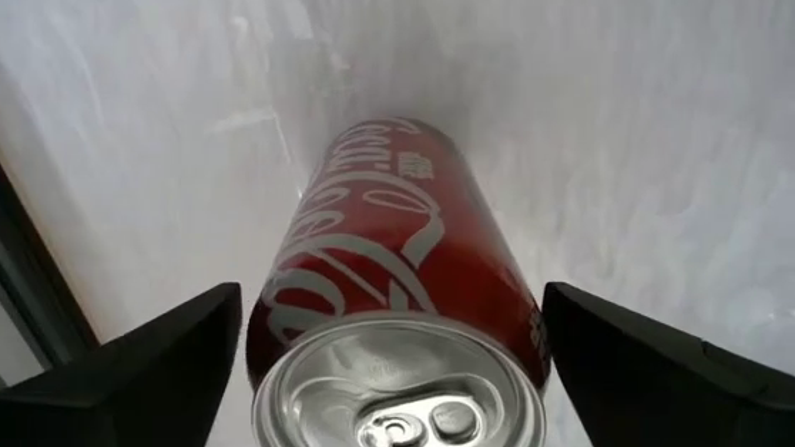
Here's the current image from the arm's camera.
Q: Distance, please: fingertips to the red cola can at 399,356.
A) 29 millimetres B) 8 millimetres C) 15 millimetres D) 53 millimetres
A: A)
